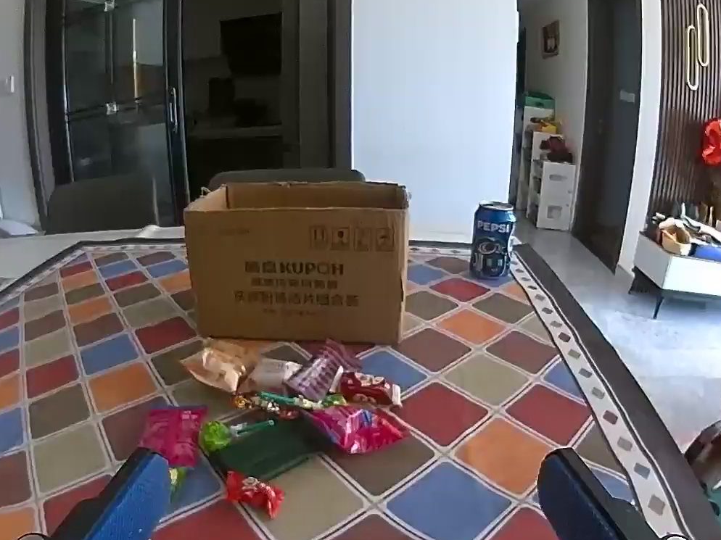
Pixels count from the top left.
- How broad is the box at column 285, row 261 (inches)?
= 8.9
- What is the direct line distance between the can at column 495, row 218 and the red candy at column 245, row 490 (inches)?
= 19.8
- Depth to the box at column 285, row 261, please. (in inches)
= 17.4
